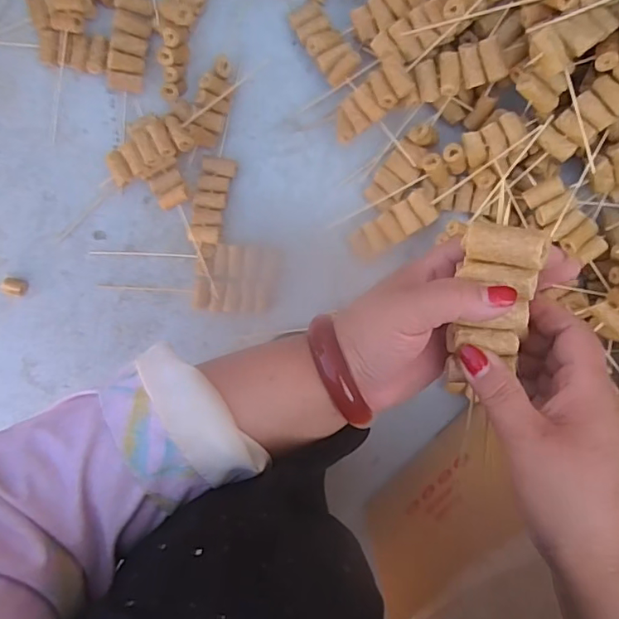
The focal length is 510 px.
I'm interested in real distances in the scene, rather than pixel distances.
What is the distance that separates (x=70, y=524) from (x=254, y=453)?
0.306ft

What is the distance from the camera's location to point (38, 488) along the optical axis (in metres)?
0.238

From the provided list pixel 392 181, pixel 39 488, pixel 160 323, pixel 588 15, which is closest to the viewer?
pixel 39 488

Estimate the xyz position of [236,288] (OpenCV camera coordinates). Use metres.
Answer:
(-0.086, -0.025, 0.600)

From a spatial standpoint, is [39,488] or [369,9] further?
[369,9]

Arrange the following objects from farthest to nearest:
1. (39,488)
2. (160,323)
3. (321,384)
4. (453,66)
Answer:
(160,323) → (453,66) → (321,384) → (39,488)

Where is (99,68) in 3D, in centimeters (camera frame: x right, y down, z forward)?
(-23.3, -26.7, 55.6)

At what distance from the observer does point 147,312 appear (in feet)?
2.022

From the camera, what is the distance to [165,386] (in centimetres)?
26.6

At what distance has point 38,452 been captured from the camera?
24.8 cm

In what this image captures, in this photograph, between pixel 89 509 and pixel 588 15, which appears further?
pixel 588 15

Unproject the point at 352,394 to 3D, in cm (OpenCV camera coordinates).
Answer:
(2.4, 4.8, 28.9)

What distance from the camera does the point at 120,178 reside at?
54.4cm

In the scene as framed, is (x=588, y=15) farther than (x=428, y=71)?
No

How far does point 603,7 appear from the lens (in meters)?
0.440

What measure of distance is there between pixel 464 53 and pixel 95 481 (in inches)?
18.38

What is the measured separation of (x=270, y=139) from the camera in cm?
57.7

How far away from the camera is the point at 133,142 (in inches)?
21.09

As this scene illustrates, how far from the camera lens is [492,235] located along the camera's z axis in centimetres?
26.1

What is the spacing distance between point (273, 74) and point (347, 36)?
0.090 meters

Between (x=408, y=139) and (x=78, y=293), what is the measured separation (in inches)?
16.50

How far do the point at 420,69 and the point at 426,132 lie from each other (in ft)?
0.198

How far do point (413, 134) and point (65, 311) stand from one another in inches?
17.72
